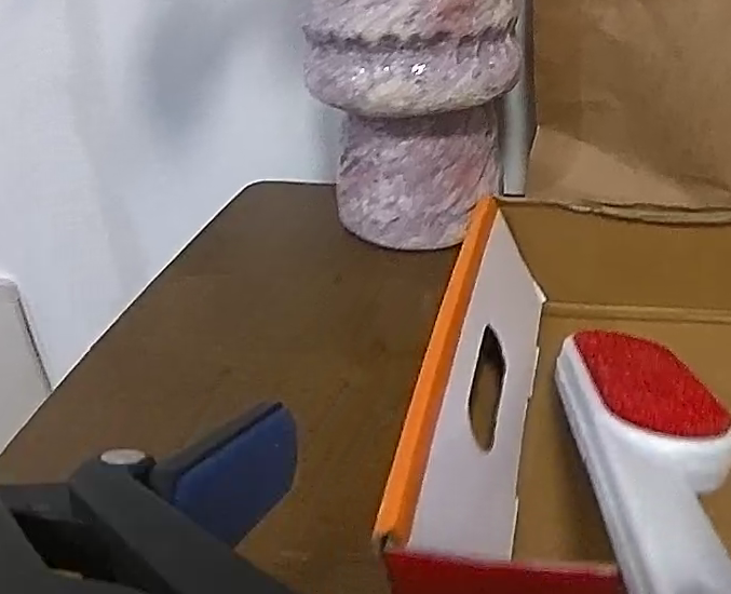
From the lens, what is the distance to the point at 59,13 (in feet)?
2.144

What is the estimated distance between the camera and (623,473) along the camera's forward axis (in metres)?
0.231

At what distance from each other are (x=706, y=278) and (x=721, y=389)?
68 millimetres

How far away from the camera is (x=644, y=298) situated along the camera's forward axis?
0.417 meters

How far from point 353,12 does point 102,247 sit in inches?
17.58

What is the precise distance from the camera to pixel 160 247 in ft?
2.453

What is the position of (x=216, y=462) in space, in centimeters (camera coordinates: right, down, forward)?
(-2.3, 2.5, 12.0)

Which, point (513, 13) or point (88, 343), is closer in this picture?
point (513, 13)

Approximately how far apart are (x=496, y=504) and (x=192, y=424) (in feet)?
0.537

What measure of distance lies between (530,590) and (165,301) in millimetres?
332

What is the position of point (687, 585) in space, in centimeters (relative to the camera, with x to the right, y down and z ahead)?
(7.1, 6.9, 16.9)

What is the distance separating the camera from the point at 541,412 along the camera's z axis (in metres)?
0.366

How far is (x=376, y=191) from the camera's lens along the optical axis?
502mm

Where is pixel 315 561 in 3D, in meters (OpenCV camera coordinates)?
(-0.023, 0.105, 0.313)

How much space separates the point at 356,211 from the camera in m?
0.522

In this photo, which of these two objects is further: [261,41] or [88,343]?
[88,343]

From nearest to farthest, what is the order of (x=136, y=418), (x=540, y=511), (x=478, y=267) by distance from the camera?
(x=540, y=511), (x=478, y=267), (x=136, y=418)

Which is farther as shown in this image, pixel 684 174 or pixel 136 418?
pixel 684 174

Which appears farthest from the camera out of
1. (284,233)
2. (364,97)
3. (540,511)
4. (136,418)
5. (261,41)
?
(261,41)

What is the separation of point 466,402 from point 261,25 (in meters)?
0.398

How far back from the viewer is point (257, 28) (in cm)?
59.6

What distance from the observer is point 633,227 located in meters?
0.397

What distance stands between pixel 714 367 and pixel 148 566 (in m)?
0.359
